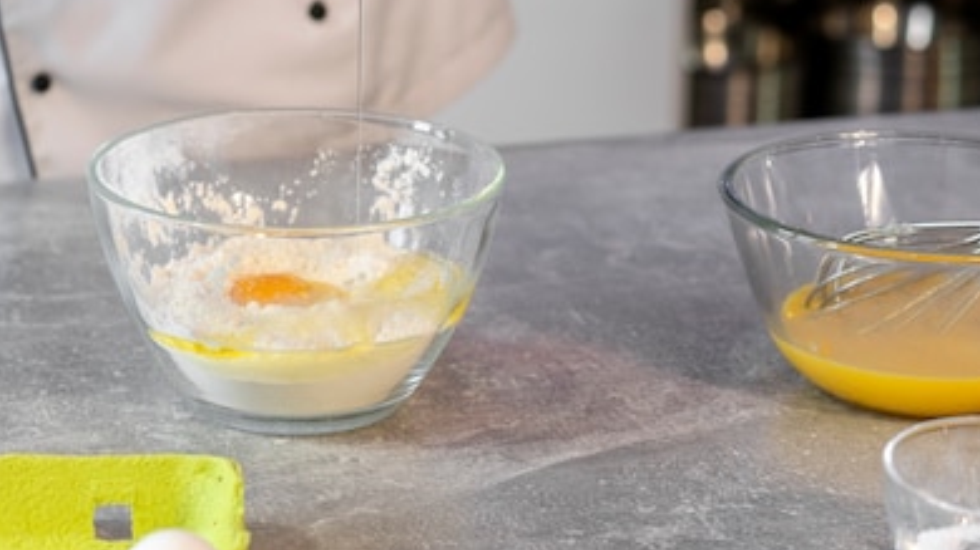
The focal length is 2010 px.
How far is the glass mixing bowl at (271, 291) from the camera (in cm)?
100.9
